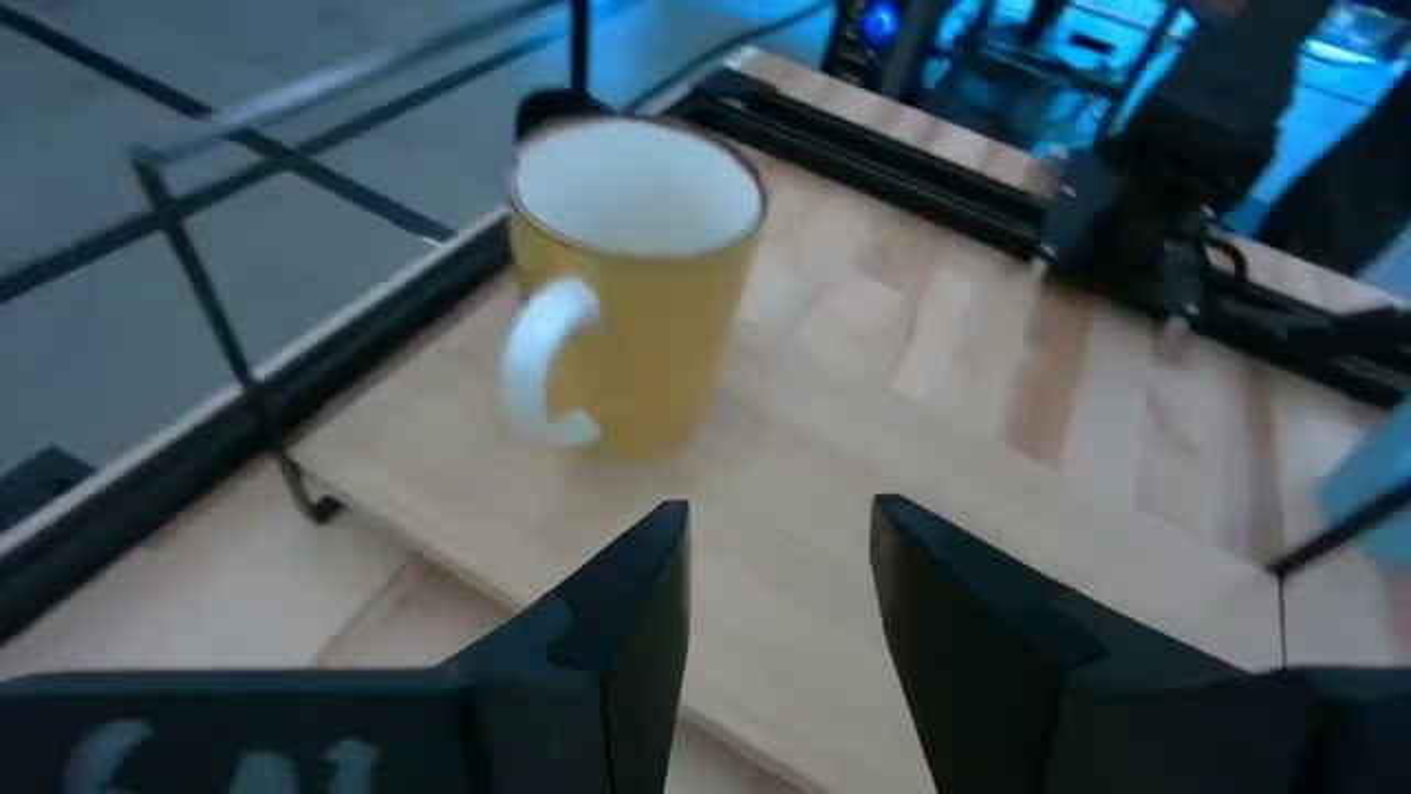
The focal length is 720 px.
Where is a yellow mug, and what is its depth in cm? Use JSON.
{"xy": [633, 195], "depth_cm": 26.7}
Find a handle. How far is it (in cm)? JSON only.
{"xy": [561, 309], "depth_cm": 22.3}
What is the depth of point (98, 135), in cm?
174.3
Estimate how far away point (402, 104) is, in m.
2.01
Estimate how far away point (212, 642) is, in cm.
28.1
